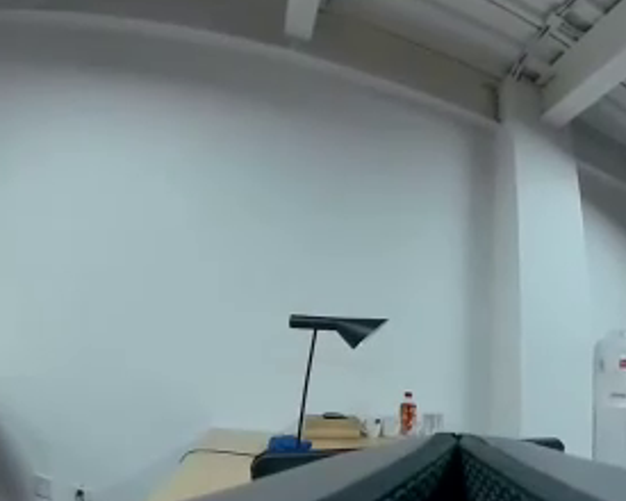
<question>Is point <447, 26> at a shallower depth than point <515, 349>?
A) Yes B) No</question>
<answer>B</answer>
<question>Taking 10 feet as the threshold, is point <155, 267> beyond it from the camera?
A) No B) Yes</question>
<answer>A</answer>
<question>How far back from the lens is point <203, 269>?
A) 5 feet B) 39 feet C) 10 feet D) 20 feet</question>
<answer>A</answer>
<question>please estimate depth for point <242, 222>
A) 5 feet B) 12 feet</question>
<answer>A</answer>
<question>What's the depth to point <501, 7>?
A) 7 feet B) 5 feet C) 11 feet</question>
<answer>B</answer>
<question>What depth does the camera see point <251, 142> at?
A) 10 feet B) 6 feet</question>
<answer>B</answer>
